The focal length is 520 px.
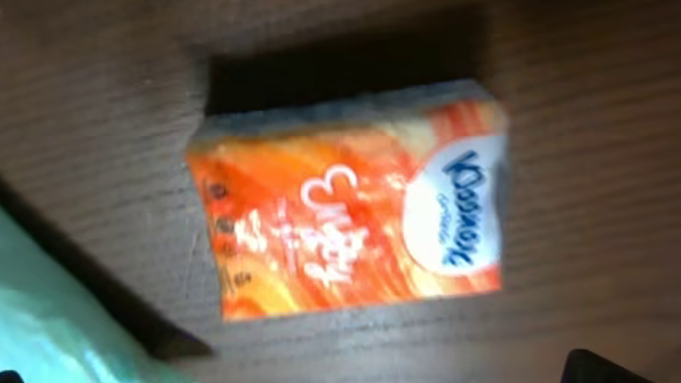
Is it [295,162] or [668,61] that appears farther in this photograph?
[668,61]

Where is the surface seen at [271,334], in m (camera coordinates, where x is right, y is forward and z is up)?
(-0.023, 0.171, -0.048)

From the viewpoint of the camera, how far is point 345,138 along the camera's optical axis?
0.374 feet

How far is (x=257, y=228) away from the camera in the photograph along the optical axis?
11.8 cm

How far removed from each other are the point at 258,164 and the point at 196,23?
0.139ft

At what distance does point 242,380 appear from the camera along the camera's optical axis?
17.9 cm

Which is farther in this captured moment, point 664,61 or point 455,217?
point 664,61

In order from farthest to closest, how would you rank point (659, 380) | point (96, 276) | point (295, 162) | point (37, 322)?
point (659, 380) > point (96, 276) > point (37, 322) > point (295, 162)

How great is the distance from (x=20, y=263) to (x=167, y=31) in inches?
3.01

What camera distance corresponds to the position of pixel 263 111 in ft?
0.441

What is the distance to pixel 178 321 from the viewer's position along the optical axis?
0.166 metres

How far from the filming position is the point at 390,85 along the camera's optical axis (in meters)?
0.138

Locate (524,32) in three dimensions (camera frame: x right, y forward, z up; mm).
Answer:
(45, 136, 39)

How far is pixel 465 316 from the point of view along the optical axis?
17.3 cm

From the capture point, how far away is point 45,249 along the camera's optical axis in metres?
0.151

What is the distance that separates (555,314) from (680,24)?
0.090 m

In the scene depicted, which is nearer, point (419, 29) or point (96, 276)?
point (419, 29)

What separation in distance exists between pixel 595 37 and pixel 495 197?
51 millimetres

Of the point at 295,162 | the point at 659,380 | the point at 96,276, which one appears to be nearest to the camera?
the point at 295,162

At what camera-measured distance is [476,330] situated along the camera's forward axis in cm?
17.6

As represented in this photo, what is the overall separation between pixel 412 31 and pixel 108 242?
0.106m

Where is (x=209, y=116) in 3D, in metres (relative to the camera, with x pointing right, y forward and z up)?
(-0.035, 0.138, 0.020)

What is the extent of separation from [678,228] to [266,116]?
12.6cm
